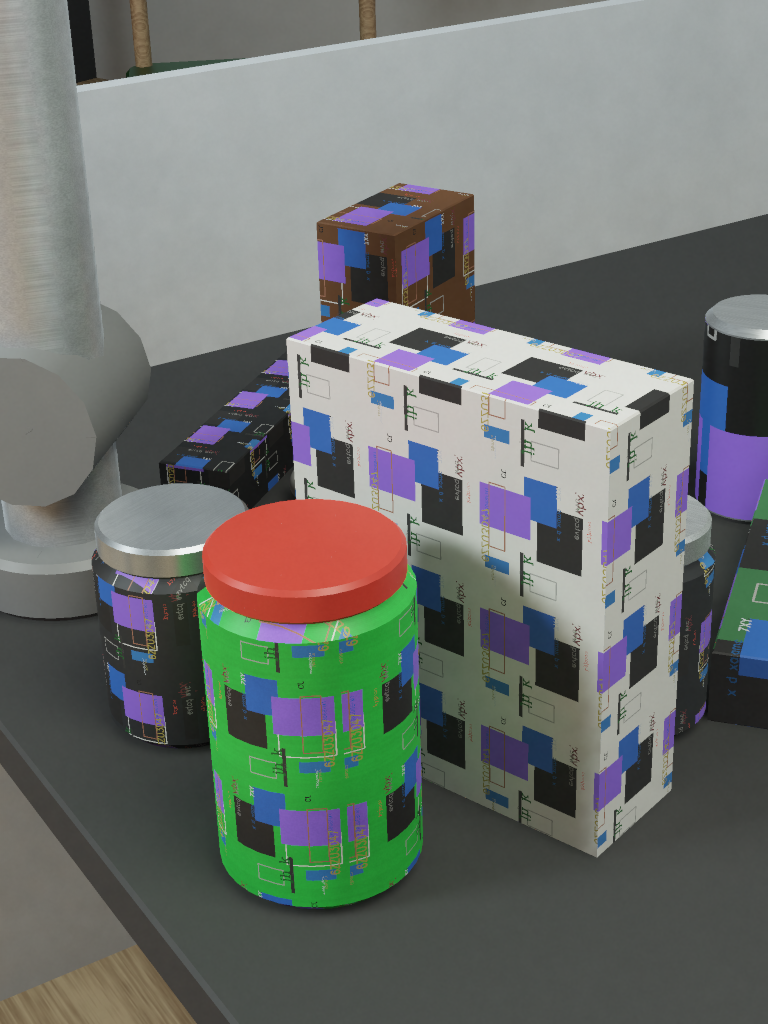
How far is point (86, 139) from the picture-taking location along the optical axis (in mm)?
1288

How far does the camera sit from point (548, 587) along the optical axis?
0.699 meters

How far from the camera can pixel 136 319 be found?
53.84 inches

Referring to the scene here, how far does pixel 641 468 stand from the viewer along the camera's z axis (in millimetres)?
675

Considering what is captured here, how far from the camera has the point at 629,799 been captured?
2.457 ft

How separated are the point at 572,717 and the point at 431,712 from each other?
0.264ft

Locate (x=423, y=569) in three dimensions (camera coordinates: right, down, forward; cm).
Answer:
(1.7, 2.5, 74.2)

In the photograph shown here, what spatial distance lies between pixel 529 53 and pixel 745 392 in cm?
60.7

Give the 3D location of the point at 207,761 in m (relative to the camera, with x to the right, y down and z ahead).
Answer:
(-0.084, 0.118, 0.813)

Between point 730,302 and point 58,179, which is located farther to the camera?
point 730,302

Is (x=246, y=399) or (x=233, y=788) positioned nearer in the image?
(x=233, y=788)

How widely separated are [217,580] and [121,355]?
0.991 ft

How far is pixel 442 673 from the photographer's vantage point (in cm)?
75.9

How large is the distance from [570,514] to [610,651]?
6.2 cm

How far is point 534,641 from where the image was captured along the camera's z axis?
0.715m

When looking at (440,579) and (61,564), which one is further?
(61,564)

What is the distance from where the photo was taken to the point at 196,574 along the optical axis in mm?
781

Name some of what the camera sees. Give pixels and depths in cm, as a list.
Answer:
- jar (313,701): 66.2 cm
